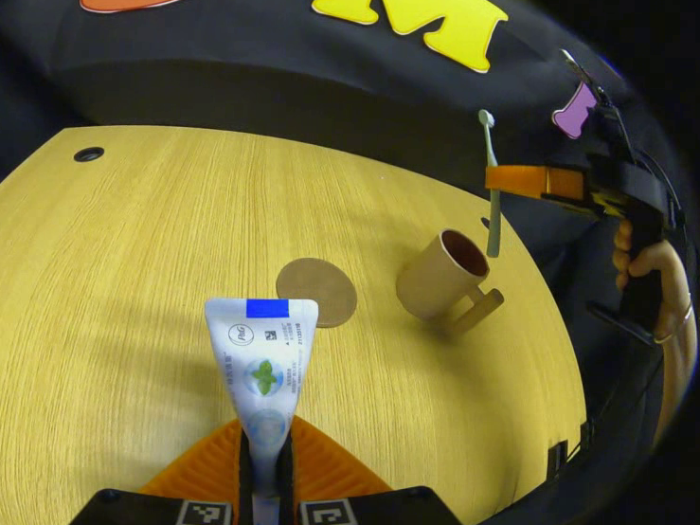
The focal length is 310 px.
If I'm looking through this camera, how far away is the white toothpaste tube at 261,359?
It's 10.4 cm away.
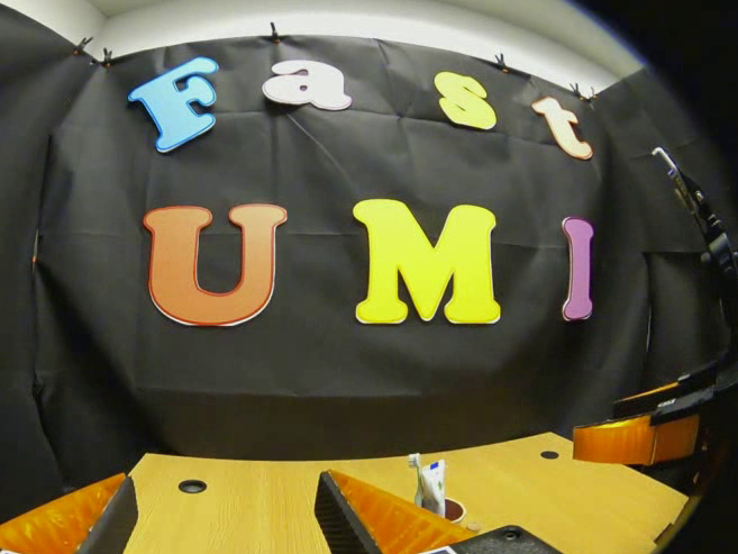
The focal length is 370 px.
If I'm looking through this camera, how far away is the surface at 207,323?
It's 66.5 cm away.
